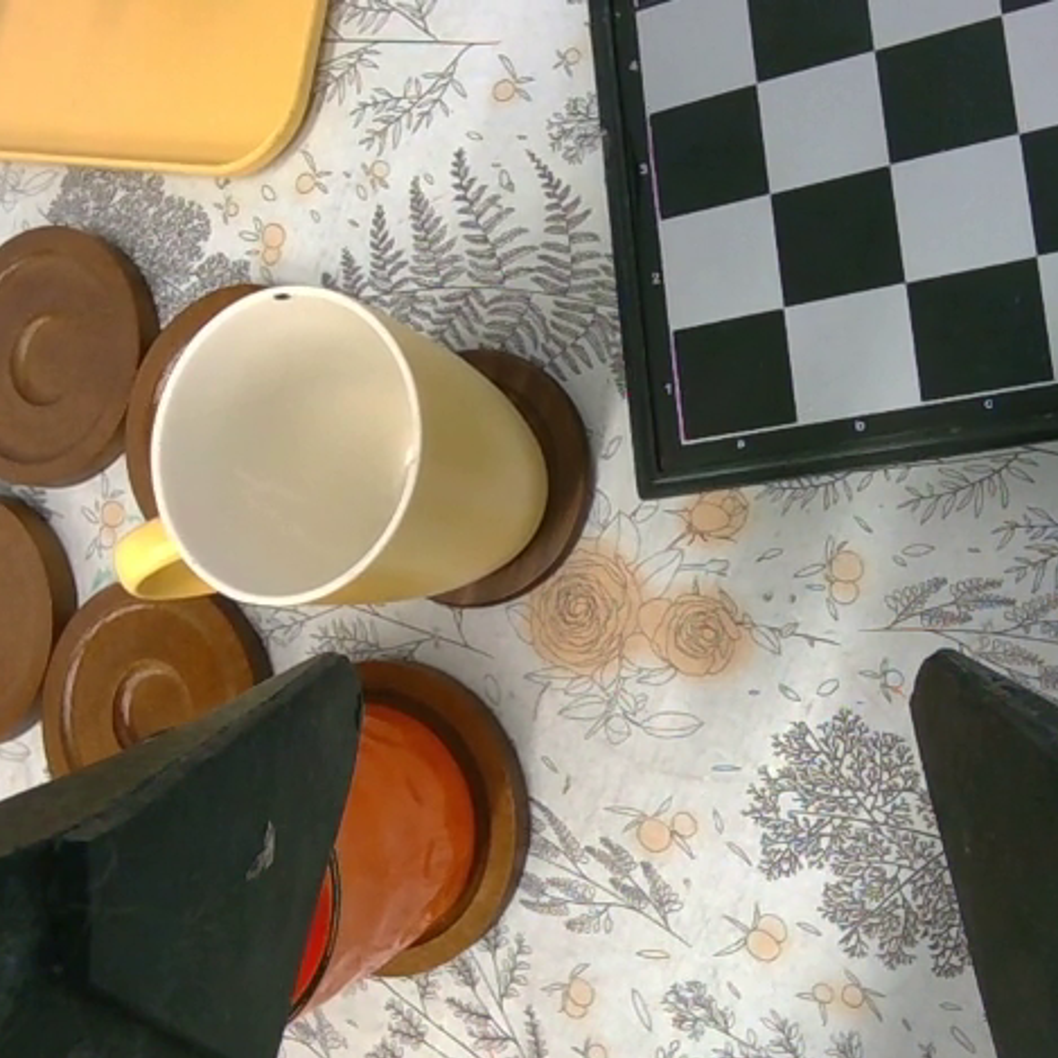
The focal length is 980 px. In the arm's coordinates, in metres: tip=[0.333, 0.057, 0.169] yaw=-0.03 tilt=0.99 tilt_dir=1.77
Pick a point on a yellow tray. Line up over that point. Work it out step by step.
Yellow tray: at (150, 84)
Going straight down, the gripper lands at: (817, 648)
Offset right in the picture ≈ -0.268 m
Offset up in the picture ≈ 0.234 m
Picture right, in the arm's axes = (cos(yaw), sin(yaw)) = (cos(-0.03), sin(-0.03)) = (1.000, -0.030)
Picture up, in the arm's axes = (-sin(yaw), cos(yaw)) = (0.030, 1.000)
Move = offset right × picture right + offset up × picture up = -0.268 × (1.000, -0.030) + 0.234 × (0.030, 1.000) = (-0.261, 0.242) m
Goal = tip + move = (0.333, 0.057) + (-0.261, 0.242) = (0.072, 0.299) m
Distance to move = √((-0.261)² + 0.242²) = 0.356 m
Lined up before the move (within 0.02 m)? 0.356 ≥ 0.02, so no
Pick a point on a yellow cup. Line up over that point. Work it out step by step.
Yellow cup: at (348, 463)
Going straight down, the gripper lands at: (817, 648)
Offset right in the picture ≈ -0.124 m
Offset up in the picture ≈ 0.056 m
Picture right, in the arm's axes = (cos(yaw), sin(yaw)) = (cos(-0.03), sin(-0.03)) = (1.000, -0.030)
Picture up, in the arm's axes = (-sin(yaw), cos(yaw)) = (0.030, 1.000)
Move = offset right × picture right + offset up × picture up = -0.124 × (1.000, -0.030) + 0.056 × (0.030, 1.000) = (-0.122, 0.060) m
Goal = tip + move = (0.333, 0.057) + (-0.122, 0.060) = (0.211, 0.117) m
Distance to move = √((-0.122)² + 0.060²) = 0.136 m
Lined up before the move (within 0.02 m)? 0.136 ≥ 0.02, so no
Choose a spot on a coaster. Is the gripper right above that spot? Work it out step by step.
Coaster: at (57, 321)
Going straight down, the gripper lands at: (817, 648)
Offset right in the picture ≈ -0.313 m
Offset up in the picture ≈ 0.139 m
Picture right, in the arm's axes = (cos(yaw), sin(yaw)) = (cos(-0.03), sin(-0.03)) = (1.000, -0.030)
Picture up, in the arm's axes = (-sin(yaw), cos(yaw)) = (0.030, 1.000)
Move = offset right × picture right + offset up × picture up = -0.313 × (1.000, -0.030) + 0.139 × (0.030, 1.000) = (-0.309, 0.148) m
Goal = tip + move = (0.333, 0.057) + (-0.309, 0.148) = (0.024, 0.205) m
Distance to move = √((-0.309)² + 0.148²) = 0.343 m
Lined up (within 0.02 m)? 0.343 ≥ 0.02, so no
